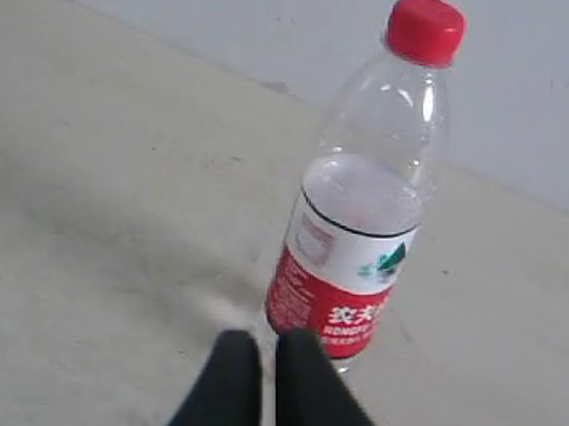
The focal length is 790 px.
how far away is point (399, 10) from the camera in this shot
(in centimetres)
33.9

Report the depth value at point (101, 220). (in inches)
20.6

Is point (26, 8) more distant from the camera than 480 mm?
Yes

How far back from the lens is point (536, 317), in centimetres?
55.8

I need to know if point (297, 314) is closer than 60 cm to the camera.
Yes

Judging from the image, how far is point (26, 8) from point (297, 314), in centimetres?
45.2

